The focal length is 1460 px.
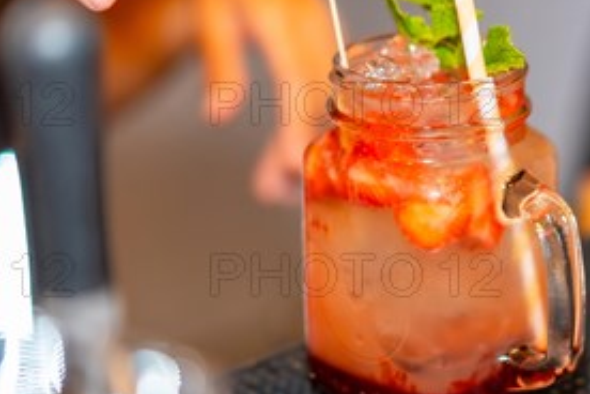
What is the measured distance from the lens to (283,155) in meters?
1.01

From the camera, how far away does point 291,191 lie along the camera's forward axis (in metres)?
1.00

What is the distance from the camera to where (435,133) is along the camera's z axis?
666 mm

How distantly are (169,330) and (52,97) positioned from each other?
99 cm

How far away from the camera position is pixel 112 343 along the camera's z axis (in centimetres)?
105

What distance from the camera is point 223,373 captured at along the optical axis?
2.62 ft

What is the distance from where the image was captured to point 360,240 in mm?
692

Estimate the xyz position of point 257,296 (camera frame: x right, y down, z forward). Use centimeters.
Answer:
(-6, 17, 248)

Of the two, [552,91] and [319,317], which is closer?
[319,317]

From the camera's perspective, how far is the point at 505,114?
2.23 feet

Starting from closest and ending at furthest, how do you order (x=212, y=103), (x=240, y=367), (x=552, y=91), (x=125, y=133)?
1. (x=240, y=367)
2. (x=212, y=103)
3. (x=125, y=133)
4. (x=552, y=91)

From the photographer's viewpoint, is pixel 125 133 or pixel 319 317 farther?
pixel 125 133

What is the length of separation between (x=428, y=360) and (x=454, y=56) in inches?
5.8

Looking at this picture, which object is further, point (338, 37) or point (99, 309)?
point (99, 309)

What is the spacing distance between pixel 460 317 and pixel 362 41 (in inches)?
6.0

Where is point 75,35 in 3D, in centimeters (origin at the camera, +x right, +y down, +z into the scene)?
(-23, -17, 156)

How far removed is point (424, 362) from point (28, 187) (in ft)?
2.76

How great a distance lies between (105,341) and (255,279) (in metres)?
1.50

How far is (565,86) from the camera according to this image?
3000 mm

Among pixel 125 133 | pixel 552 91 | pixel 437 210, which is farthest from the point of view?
pixel 552 91

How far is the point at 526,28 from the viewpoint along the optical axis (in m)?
2.83

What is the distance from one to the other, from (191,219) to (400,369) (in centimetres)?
188

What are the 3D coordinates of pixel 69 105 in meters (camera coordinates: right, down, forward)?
(-0.22, -0.09, 1.43)
